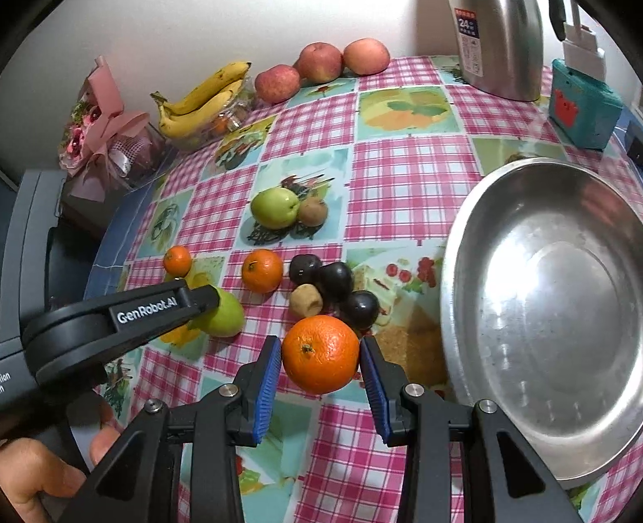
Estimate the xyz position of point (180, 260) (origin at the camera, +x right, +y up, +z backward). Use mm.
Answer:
(-160, 3, -256)

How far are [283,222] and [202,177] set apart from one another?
0.752 feet

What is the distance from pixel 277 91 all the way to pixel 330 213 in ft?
0.925

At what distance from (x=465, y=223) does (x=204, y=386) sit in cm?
25.1

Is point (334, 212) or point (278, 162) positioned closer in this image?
point (334, 212)

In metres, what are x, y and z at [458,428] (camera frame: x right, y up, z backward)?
(0.045, -0.053, -0.060)

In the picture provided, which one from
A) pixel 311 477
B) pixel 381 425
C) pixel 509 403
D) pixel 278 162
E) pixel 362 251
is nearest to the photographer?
pixel 381 425

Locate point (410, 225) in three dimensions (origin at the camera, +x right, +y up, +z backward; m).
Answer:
(0.070, 0.029, -0.190)

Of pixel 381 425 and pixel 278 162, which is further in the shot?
pixel 278 162

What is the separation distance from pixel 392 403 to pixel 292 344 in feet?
0.191

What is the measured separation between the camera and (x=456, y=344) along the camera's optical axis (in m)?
0.115

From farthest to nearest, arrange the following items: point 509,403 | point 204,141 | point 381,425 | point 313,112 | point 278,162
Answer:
1. point 204,141
2. point 313,112
3. point 278,162
4. point 509,403
5. point 381,425

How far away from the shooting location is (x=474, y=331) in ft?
0.440

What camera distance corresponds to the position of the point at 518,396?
108 millimetres

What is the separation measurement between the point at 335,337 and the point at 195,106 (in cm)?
49.7

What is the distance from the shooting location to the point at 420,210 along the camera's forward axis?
193 mm

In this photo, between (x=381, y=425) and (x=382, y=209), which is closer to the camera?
(x=381, y=425)

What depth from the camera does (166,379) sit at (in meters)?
0.218

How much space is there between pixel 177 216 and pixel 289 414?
0.323 meters

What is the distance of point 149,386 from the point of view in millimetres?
223

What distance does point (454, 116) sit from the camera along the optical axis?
8.69 inches

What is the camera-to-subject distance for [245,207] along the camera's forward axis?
10.93 inches

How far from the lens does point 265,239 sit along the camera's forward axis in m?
0.244
